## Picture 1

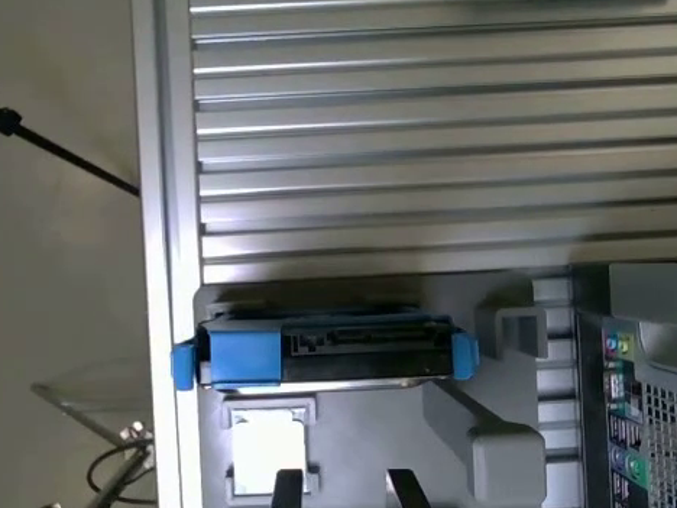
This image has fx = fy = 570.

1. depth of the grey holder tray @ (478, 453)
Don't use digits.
twenty-three centimetres
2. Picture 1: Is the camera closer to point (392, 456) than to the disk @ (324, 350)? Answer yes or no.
no
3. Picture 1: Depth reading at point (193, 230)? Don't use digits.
thirty-six centimetres
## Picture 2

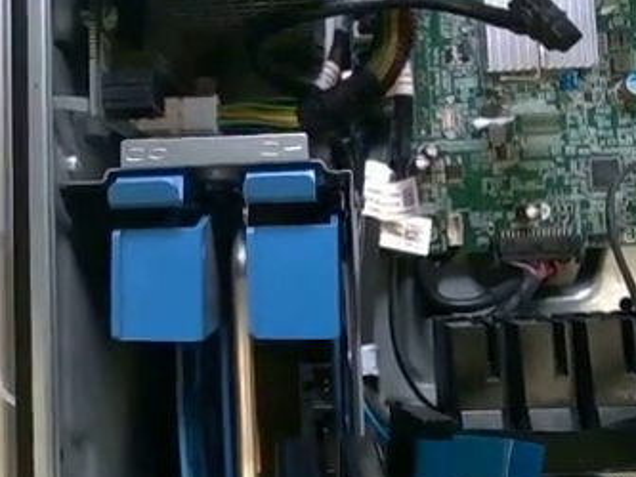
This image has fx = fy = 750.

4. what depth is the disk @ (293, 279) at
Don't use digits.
eighteen centimetres
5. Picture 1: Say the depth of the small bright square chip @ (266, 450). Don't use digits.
thirty-four centimetres
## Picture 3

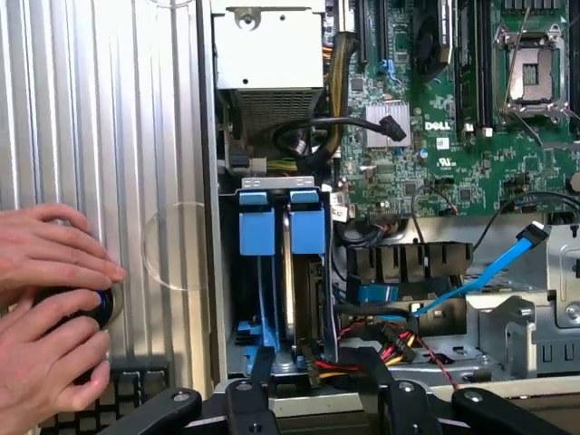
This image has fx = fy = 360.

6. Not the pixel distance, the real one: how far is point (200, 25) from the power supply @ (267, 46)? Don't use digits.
four centimetres
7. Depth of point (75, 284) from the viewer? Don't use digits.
thirty-two centimetres
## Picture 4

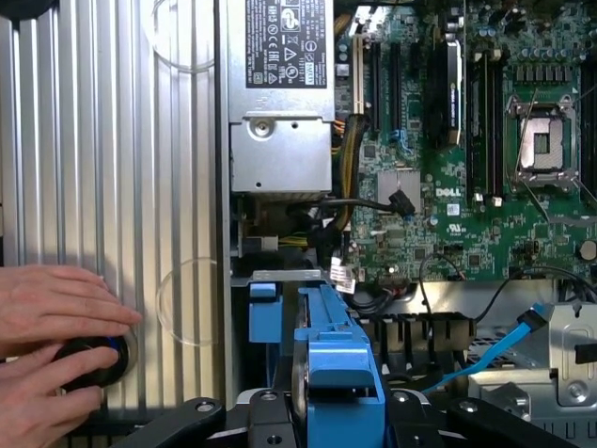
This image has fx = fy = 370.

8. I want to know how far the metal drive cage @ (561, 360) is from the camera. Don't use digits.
thirty-one centimetres
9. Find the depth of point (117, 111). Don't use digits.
thirty-nine centimetres
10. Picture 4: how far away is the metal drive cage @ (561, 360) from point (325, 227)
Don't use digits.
twenty-three centimetres
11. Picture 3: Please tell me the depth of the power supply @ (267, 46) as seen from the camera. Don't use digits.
twenty-one centimetres
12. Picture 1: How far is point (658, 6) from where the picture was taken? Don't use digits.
thirty-eight centimetres
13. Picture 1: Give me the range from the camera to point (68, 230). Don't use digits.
one hundred sixteen centimetres
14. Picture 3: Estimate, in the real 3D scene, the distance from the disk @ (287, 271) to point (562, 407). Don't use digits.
nineteen centimetres
